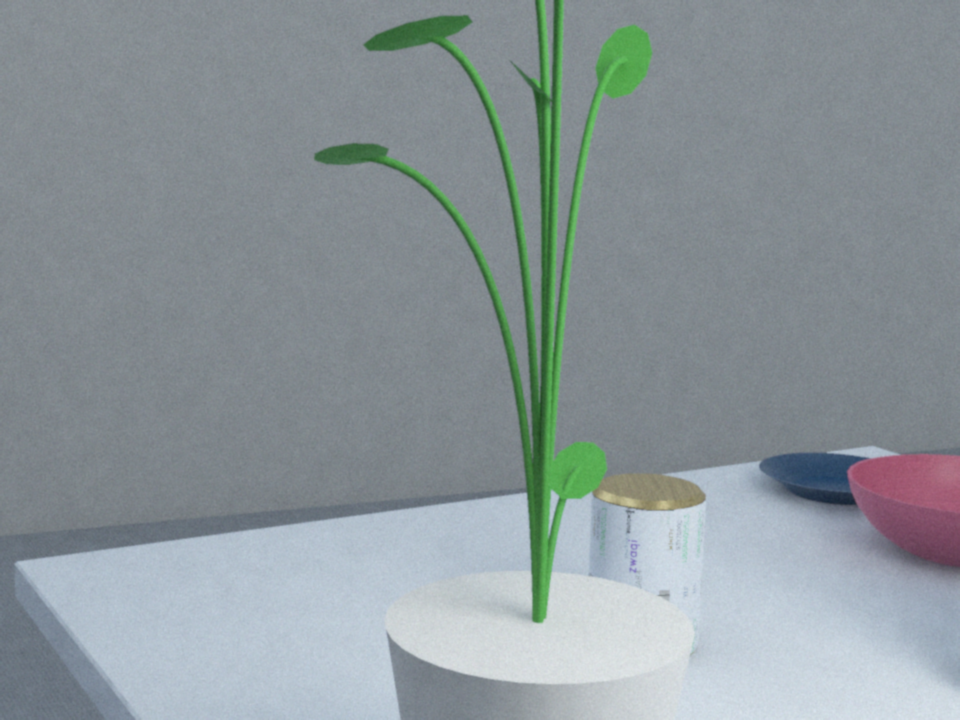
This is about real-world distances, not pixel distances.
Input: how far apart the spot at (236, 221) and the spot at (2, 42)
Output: about 0.73 meters
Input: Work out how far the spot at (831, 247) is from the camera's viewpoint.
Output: about 4.62 meters
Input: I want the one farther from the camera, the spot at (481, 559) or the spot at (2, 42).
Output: the spot at (2, 42)
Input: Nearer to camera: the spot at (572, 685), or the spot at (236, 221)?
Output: the spot at (572, 685)
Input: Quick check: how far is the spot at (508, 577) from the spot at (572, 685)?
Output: about 0.13 meters
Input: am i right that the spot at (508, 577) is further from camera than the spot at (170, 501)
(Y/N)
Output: N
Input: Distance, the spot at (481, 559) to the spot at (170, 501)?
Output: about 2.90 meters
